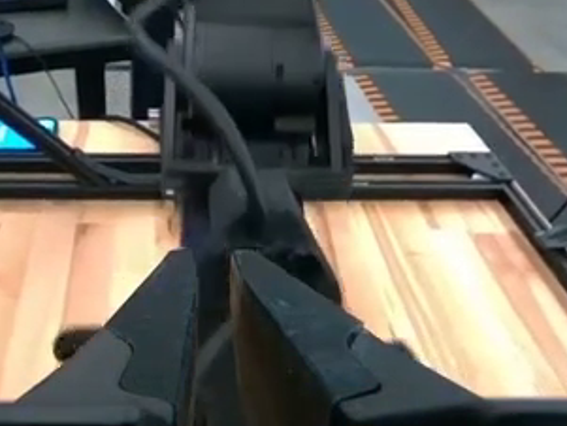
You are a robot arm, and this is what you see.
(1) For this image, determine the depth of the point at (66,0). Report lengths in inches. Answer in JSON.
Solution: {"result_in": 39.4}
(2) Report the point-to-point distance between the point at (66,0) and the point at (287,161). Report lengths in inches. Answer in JSON.
Solution: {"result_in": 35.0}
(3) Assess if the point at (287,161) is at a larger distance from the camera than the point at (372,19). Answer in JSON.
Solution: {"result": false}
(4) Give the depth of the point at (66,227) relative to the camera. Report lengths in inches. Answer in JSON.
Solution: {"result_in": 26.5}
(5) Need to know the nearer one: the point at (458,23) or the point at (453,196). Answer in JSON.
Solution: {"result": "point at (453,196)"}
(6) depth of the point at (253,368)
Report lengths in inches. Answer in JSON.
Solution: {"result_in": 3.8}
